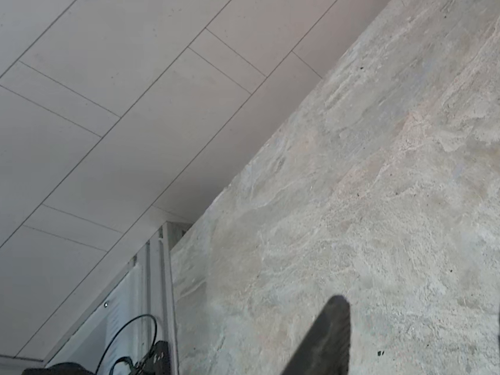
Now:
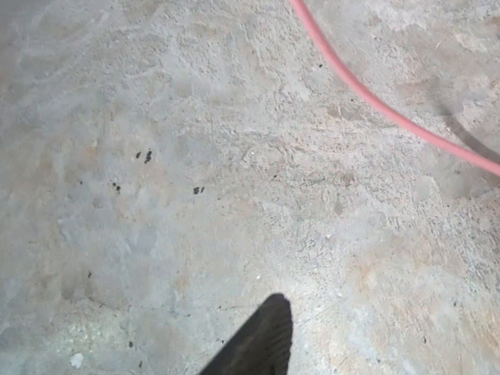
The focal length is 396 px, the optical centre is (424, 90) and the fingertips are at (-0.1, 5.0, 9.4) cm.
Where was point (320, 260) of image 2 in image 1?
out of view
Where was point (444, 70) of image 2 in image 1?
out of view
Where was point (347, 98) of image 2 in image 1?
[468, 293]
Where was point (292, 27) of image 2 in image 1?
[432, 244]
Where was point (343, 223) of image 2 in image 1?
out of view
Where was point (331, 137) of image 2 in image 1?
[461, 319]
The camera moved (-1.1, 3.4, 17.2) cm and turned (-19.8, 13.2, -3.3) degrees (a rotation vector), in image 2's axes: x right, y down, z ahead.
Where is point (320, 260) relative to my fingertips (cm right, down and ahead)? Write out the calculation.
Match in image 1: out of view, so can't triangulate
Depth by eye ~ 18.4 cm
Right of the camera ~ -4.8 cm
Down from the camera ~ 7.3 cm
Offset = (right, down, depth) - fingertips = (-4.8, 7.3, 18.4) - (-0.1, 5.0, 9.4) = (-4.7, 2.3, 9.0) cm
Between the fingers? no
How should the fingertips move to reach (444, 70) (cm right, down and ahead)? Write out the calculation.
Match in image 1: out of view, so can't triangulate
Depth by eye ~ 19.2 cm
Right of the camera = (x - centre x) * depth / focal length = (444 - 424) * 19.2 / 396 = 1.0 cm
Down from the camera = (y - centre y) * depth / focal length = (70 - 90) * 19.2 / 396 = -1.0 cm
Offset = (right, down, depth) - fingertips = (1.0, -1.0, 19.2) - (-0.1, 5.0, 9.4) = (1.1, -6.0, 9.8) cm
Between the fingers? no
